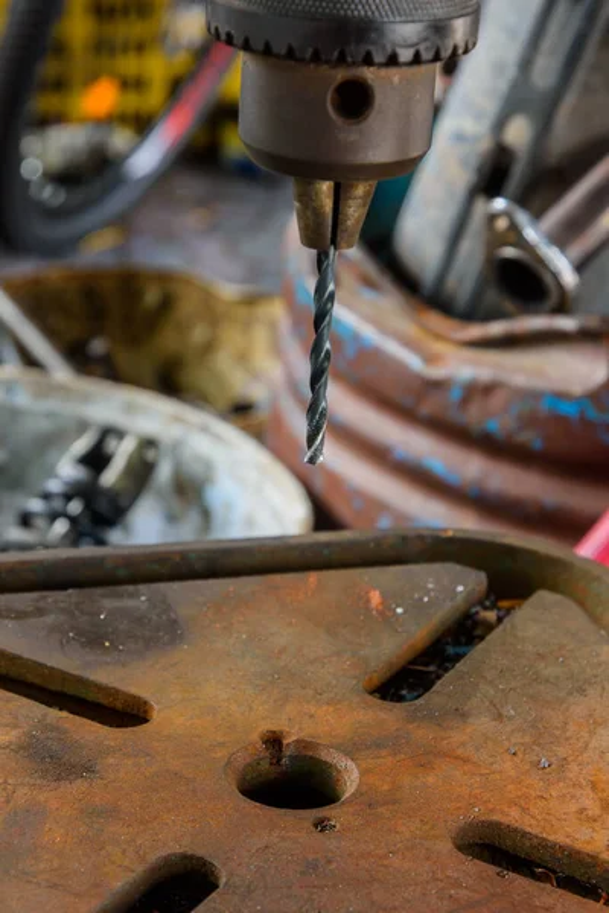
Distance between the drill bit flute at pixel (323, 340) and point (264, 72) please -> Roughly 77 millimetres.
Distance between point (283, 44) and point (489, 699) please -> Roughly 203 millimetres.
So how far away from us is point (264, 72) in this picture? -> Roughly 544 millimetres.
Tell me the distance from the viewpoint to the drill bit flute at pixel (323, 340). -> Roughly 573 millimetres.
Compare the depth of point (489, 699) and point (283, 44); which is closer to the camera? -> Point (283, 44).
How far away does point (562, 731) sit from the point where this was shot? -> Roughly 592 millimetres.
